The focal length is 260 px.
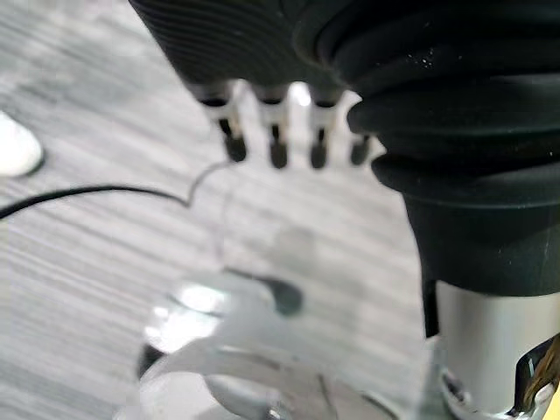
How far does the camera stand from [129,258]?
0.501 meters

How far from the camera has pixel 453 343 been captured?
85mm

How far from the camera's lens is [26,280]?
0.458 meters

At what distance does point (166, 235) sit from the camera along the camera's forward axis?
20.63 inches

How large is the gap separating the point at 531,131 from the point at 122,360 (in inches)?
23.37

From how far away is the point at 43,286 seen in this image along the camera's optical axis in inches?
18.17

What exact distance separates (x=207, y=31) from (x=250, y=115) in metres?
0.573

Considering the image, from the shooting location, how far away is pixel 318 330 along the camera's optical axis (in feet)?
1.764

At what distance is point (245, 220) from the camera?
0.560m

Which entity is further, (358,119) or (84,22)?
(84,22)

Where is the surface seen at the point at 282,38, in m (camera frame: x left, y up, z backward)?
(0.002, 0.051, -0.075)

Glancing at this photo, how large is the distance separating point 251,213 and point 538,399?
51.4 centimetres

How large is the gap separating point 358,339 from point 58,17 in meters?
0.943

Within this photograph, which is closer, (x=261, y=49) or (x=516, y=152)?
(x=516, y=152)

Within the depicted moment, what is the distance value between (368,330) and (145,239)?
49.0 cm

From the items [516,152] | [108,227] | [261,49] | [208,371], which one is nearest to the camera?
[516,152]

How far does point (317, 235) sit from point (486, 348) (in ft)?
1.648

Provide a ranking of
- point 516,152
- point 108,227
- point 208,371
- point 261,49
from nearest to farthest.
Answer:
point 516,152, point 261,49, point 208,371, point 108,227

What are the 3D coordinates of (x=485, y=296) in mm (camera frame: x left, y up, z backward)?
(-54, -21, -72)

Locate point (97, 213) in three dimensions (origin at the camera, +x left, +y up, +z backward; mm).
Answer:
(364, 7, -506)

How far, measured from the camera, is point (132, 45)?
585 mm

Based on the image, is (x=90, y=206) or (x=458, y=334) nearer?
(x=458, y=334)

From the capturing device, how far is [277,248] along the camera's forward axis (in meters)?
0.560
